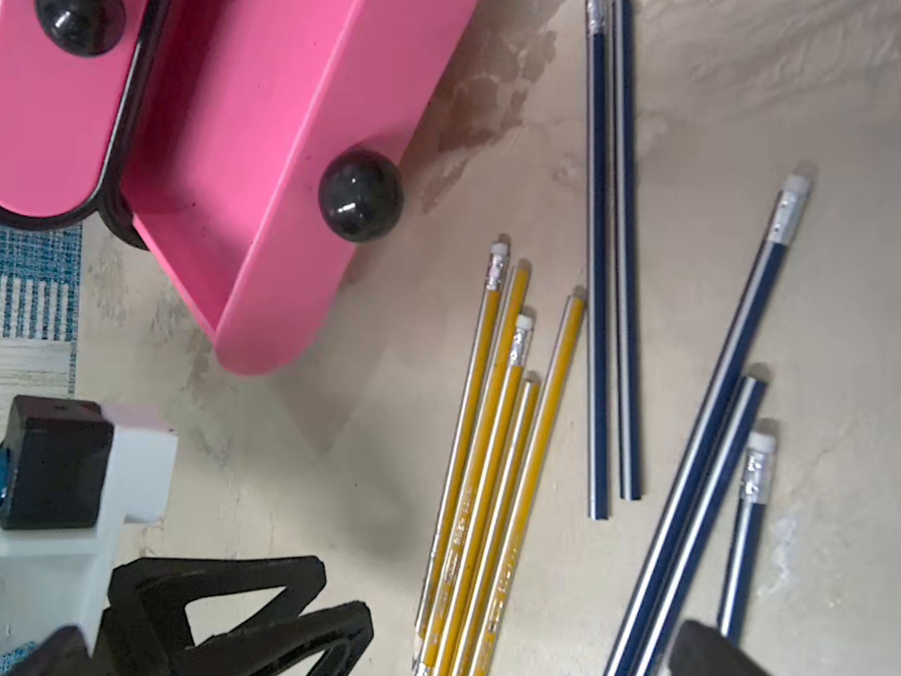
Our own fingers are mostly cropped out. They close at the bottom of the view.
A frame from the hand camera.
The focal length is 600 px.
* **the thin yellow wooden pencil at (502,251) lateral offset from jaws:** 50 millimetres to the right
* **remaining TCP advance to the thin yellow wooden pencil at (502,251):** 185 millimetres
